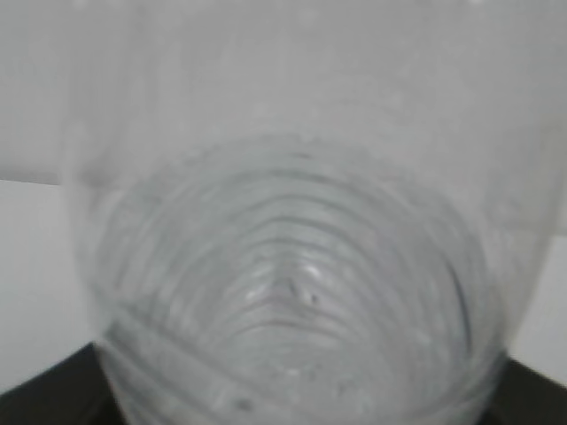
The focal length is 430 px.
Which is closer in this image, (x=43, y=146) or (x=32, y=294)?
(x=32, y=294)

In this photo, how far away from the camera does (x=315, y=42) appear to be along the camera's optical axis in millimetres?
358

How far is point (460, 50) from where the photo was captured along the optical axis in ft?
1.153

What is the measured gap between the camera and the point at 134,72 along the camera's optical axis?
0.380 meters

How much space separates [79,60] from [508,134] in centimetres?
38.2

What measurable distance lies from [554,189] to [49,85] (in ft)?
1.569

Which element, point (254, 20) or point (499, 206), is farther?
point (499, 206)

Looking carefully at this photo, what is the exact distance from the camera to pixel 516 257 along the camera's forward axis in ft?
1.303

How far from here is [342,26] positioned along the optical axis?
1.144ft

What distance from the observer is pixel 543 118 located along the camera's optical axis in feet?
1.247

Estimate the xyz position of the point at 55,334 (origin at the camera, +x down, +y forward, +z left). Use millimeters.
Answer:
(96, 304, 160)

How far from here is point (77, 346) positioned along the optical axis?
11.70 inches

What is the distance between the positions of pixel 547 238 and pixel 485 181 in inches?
3.16

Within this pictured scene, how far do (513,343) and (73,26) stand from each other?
419 millimetres

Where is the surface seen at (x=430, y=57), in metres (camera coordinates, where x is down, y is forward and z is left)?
(-0.113, 0.358, -0.118)

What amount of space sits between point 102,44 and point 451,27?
28.3 centimetres

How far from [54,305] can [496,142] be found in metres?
0.393

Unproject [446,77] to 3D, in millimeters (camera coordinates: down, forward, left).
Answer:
(-100, 366, -135)

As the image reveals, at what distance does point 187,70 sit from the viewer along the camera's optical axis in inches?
14.75

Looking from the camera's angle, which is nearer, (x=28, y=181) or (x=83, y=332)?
(x=83, y=332)

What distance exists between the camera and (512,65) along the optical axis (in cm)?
35.4
